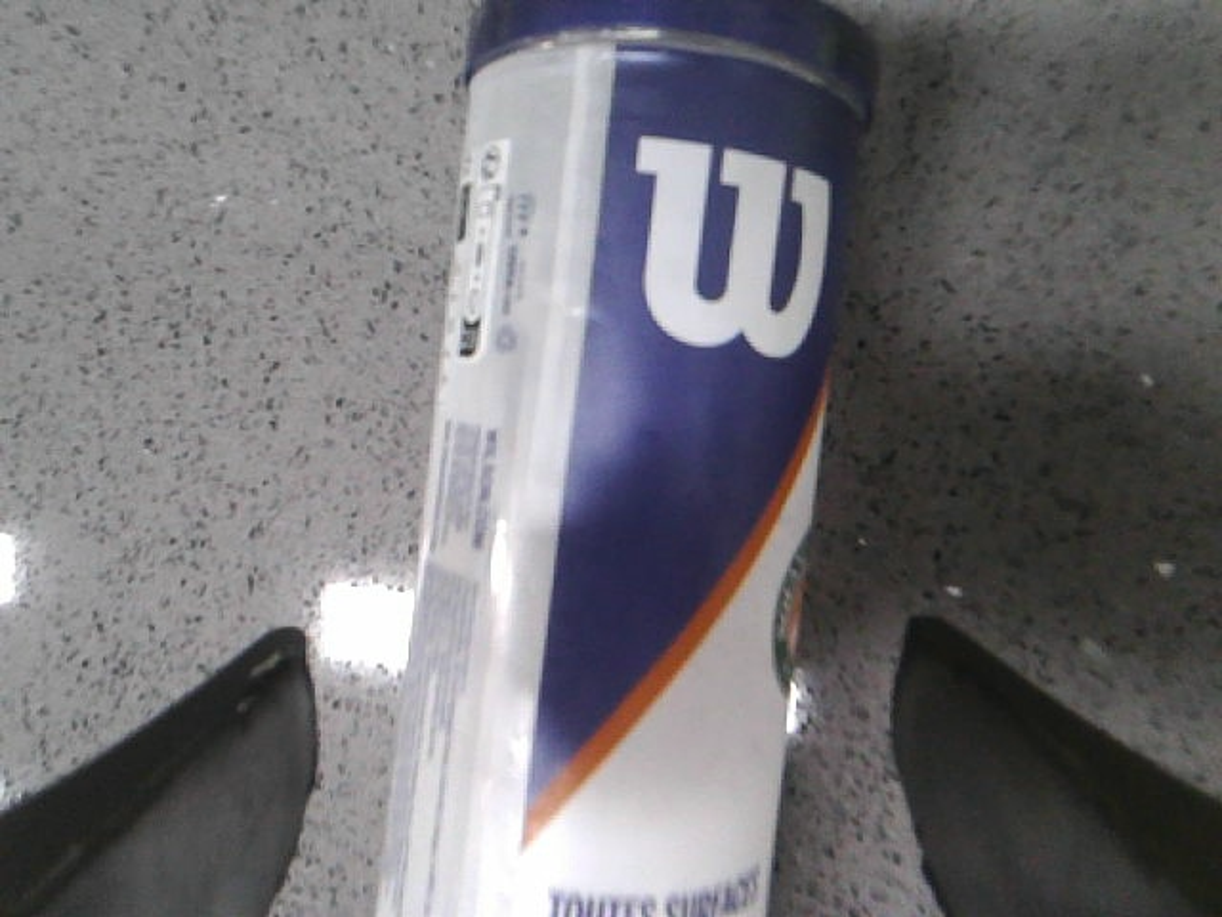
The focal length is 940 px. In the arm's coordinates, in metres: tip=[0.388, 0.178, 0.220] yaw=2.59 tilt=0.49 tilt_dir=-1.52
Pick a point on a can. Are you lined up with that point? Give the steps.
Can: at (646, 277)
Where the gripper would land: (691, 642)
Offset right in the image ≈ -0.004 m
Offset up in the image ≈ 0.058 m
Image right, in the arm's axes = (cos(yaw), sin(yaw)) = (cos(2.59), sin(2.59)) = (-0.852, 0.524)
Image up, in the arm's axes = (-sin(yaw), cos(yaw)) = (-0.524, -0.852)
Move = offset right × image right + offset up × image up = -0.004 × (-0.852, 0.524) + 0.058 × (-0.524, -0.852) = (-0.027, -0.052) m
Target = tip + move = (0.388, 0.178) + (-0.027, -0.052) = (0.361, 0.126) m
Distance to move = √((-0.027)² + (-0.052)²) = 0.059 m
Lined up (within 0.02 m)? 0.059 ≥ 0.02, so no
